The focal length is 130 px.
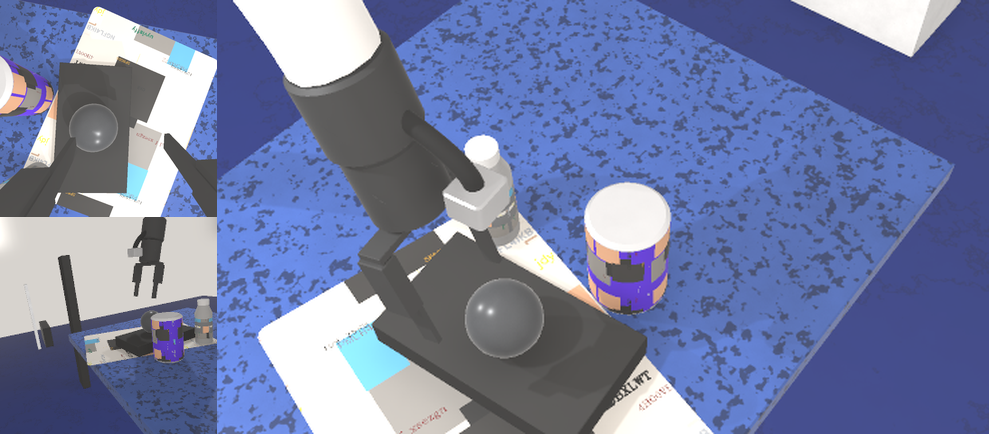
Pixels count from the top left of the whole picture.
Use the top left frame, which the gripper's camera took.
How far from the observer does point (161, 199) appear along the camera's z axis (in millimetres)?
246

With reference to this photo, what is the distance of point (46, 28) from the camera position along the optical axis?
0.26 metres

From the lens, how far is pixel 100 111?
0.551ft

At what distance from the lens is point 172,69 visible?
0.828ft

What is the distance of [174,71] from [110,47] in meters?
0.14

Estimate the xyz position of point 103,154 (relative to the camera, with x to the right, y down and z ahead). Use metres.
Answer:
(-0.007, 0.076, 0.221)

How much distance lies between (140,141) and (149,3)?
1.42m

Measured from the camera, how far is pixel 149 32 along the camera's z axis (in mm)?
255

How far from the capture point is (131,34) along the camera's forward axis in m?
0.26

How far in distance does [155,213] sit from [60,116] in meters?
0.25

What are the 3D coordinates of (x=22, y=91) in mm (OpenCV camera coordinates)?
(-101, -21, 166)

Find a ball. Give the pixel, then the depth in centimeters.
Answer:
(93, 127), 15.6 centimeters

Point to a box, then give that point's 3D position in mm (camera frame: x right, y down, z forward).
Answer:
[108, 94], at (1, -24, 224)

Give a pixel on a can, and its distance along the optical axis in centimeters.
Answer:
(8, 87), 14.8 centimeters

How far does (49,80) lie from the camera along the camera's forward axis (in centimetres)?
25.8

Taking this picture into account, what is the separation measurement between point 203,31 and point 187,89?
4.464ft

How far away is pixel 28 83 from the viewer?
177mm
